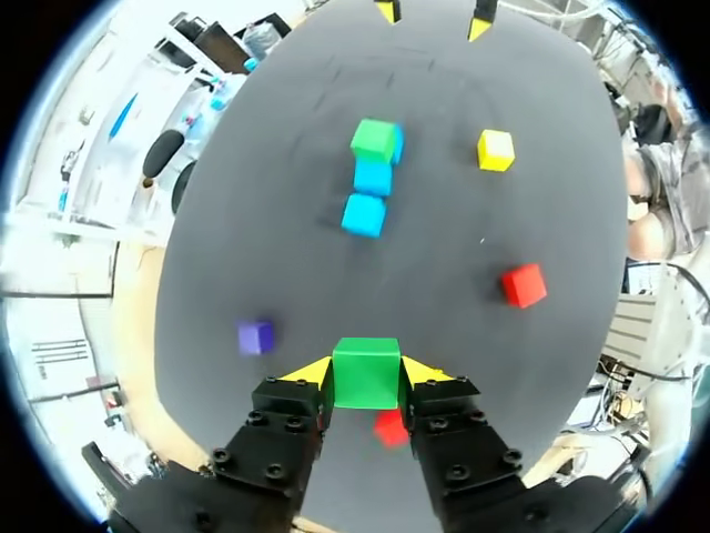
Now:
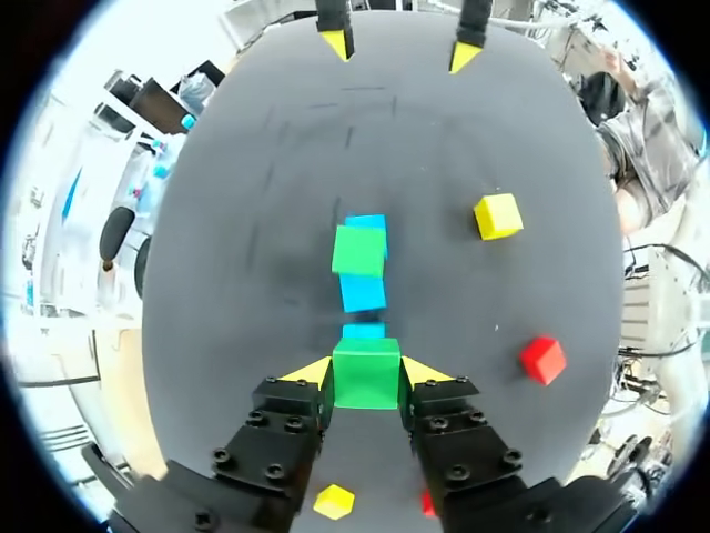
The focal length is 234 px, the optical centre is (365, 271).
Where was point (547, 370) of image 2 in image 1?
[526, 294]
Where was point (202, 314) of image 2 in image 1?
[238, 197]
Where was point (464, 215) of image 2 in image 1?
[468, 148]
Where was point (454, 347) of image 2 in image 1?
[441, 246]
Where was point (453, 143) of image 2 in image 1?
[471, 98]
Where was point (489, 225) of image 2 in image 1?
[484, 152]
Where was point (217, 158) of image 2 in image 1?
[279, 86]
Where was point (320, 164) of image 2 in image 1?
[361, 98]
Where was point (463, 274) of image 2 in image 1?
[458, 189]
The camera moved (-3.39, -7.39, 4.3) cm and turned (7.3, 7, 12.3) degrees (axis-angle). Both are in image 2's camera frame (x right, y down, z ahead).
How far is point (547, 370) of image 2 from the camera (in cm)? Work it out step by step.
Same point in image 1: (526, 294)
Lens distortion: too large to triangulate
Estimated depth ~ 14.2 cm
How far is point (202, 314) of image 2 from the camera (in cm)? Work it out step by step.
Same point in image 1: (238, 197)
Lens distortion: too large to triangulate
Estimated depth ~ 21.6 cm
